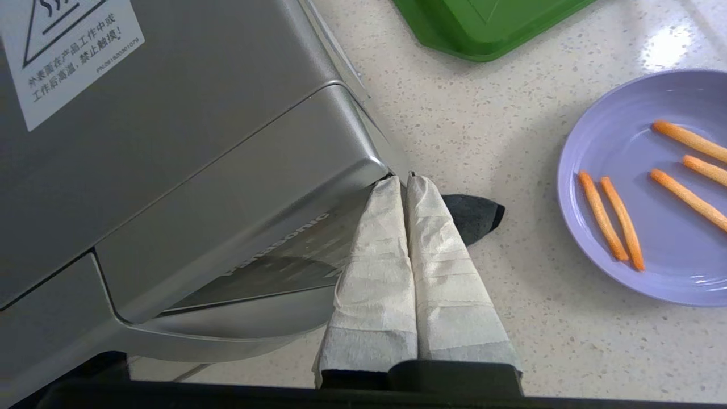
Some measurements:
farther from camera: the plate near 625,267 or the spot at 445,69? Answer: The spot at 445,69 is deeper.
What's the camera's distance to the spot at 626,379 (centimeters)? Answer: Around 30.8 cm.
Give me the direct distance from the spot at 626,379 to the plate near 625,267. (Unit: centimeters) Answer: approx 9.4 cm
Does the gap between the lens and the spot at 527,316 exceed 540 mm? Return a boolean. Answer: false
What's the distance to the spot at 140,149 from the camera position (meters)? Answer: Close to 0.139 m.
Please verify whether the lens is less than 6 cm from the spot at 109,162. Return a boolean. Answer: false
